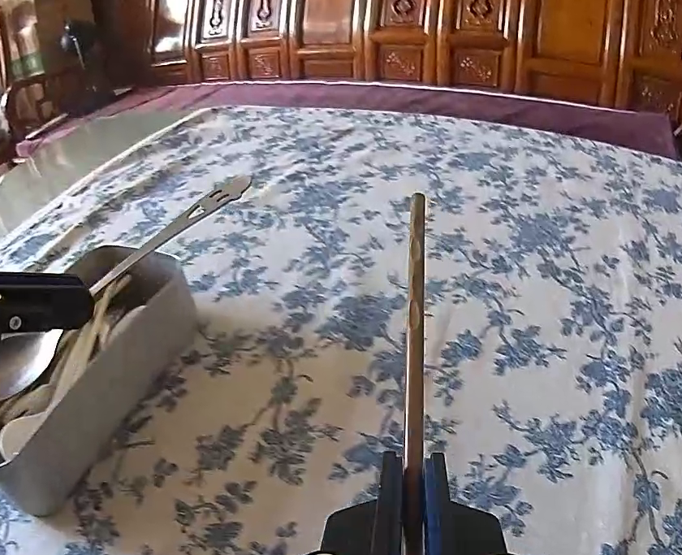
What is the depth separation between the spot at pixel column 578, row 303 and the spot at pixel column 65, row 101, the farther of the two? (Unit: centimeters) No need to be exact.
The gap is 133 cm.

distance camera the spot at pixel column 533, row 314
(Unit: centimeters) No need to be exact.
Close to 34 cm.

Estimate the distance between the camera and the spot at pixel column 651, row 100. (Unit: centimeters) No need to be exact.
It's roughly 102 cm from the lens.

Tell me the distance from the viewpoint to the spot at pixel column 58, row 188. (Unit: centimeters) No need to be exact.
Its depth is about 71 cm.

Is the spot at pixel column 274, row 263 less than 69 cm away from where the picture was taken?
Yes

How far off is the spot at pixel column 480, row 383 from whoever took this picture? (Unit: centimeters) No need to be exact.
Depth: 30 cm.

